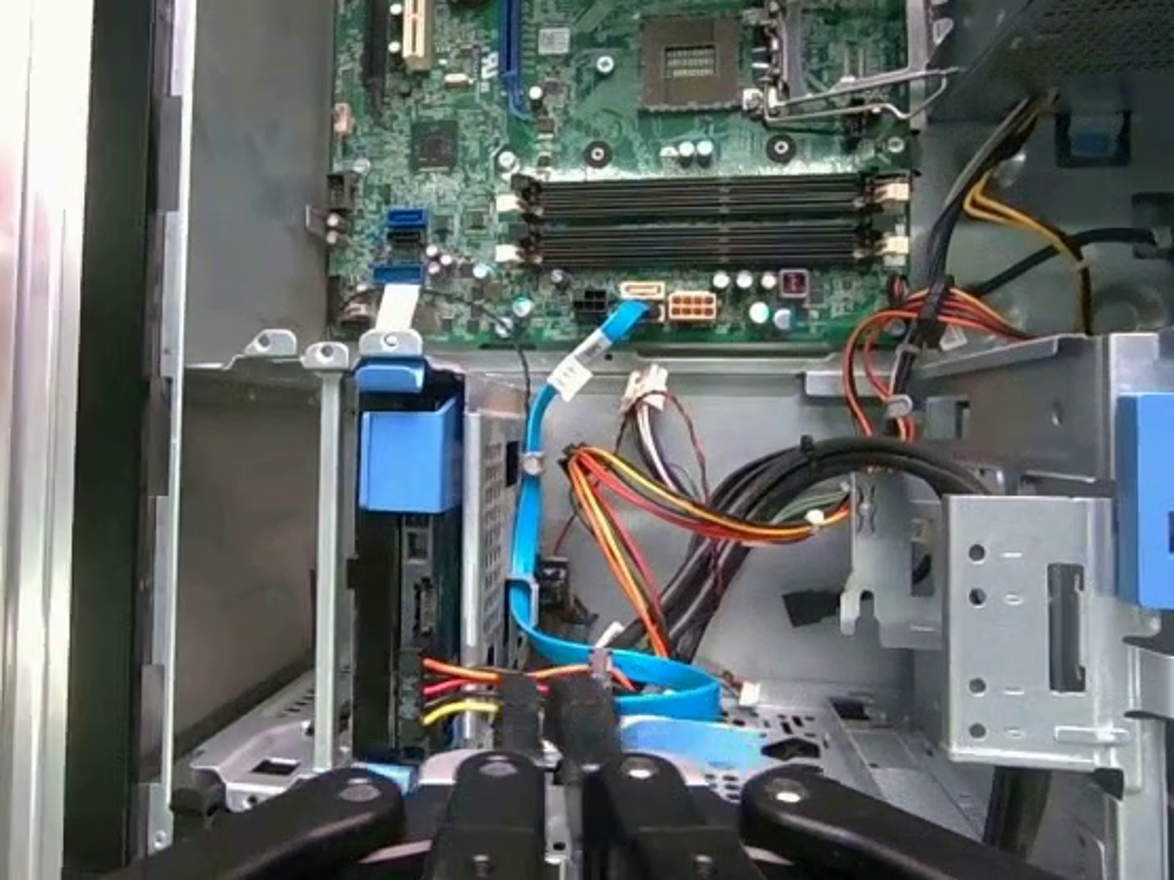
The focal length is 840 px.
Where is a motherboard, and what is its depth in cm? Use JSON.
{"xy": [621, 83], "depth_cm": 35.5}
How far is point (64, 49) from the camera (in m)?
0.425
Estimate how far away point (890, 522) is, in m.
0.288
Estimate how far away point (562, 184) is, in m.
0.350
